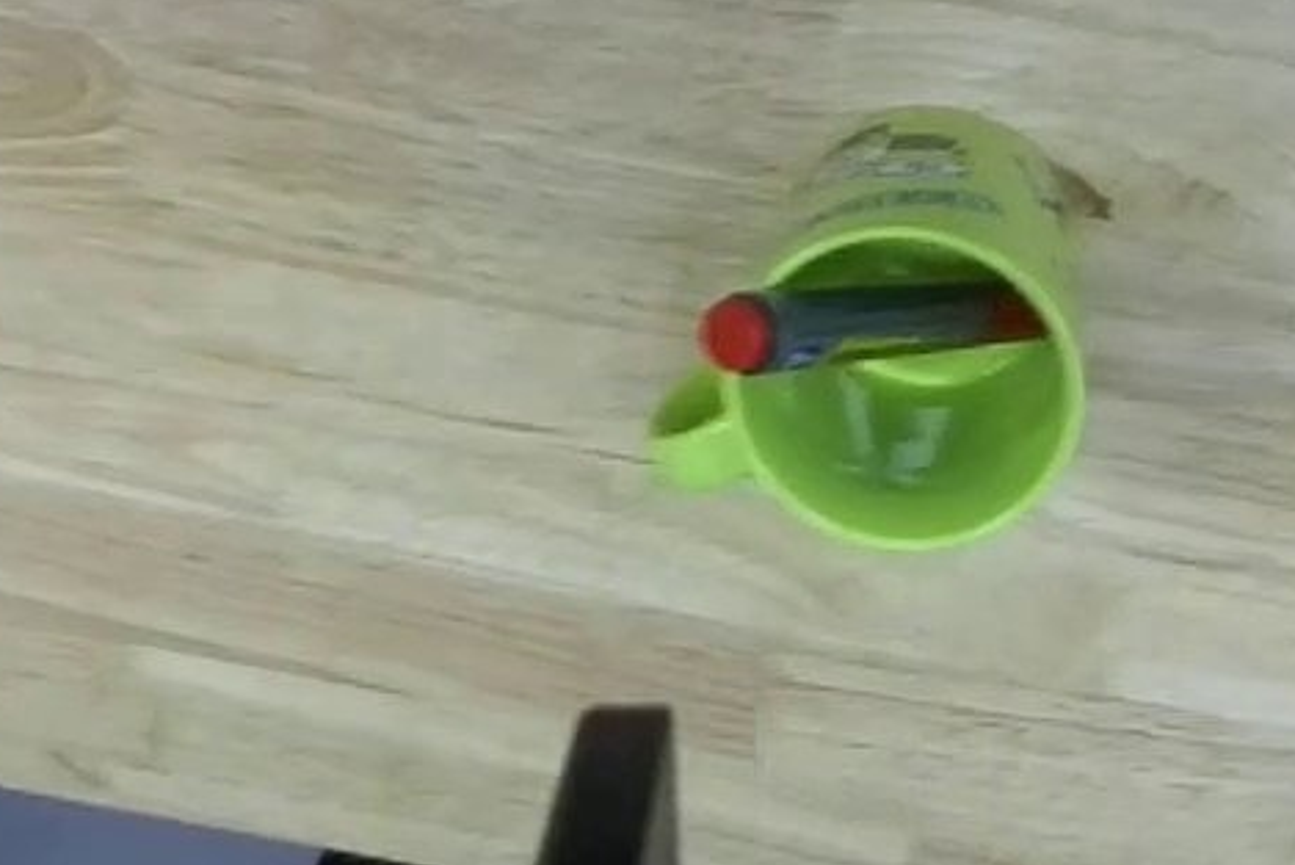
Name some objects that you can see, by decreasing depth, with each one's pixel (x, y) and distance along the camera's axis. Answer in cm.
1. green mug: [951, 446]; 53.5 cm
2. marker with red cap: [746, 333]; 45.3 cm

